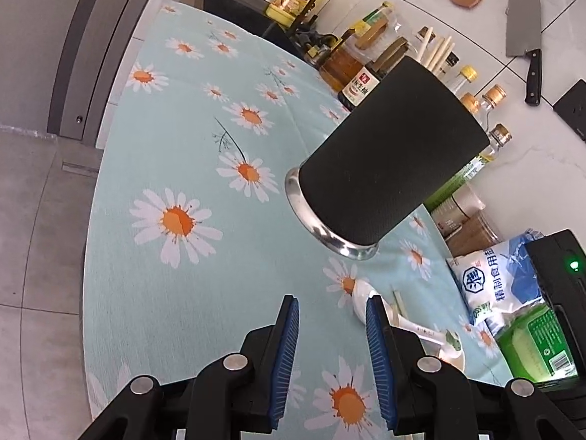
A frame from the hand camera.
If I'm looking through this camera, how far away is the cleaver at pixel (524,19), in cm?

44.8 cm

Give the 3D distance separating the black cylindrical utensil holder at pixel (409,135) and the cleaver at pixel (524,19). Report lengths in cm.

54.5 cm

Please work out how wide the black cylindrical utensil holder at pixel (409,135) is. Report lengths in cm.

9.7 cm

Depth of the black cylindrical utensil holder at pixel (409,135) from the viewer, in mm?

222 mm

